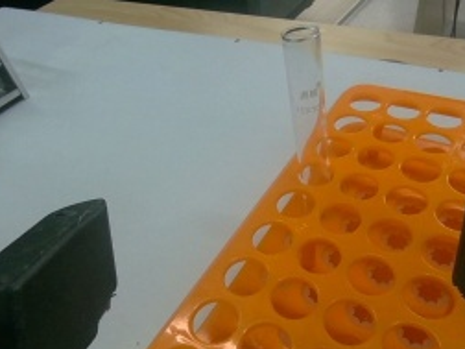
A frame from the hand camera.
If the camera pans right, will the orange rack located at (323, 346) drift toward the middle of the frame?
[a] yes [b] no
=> a
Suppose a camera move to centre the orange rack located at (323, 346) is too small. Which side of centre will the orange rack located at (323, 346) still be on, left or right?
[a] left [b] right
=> b
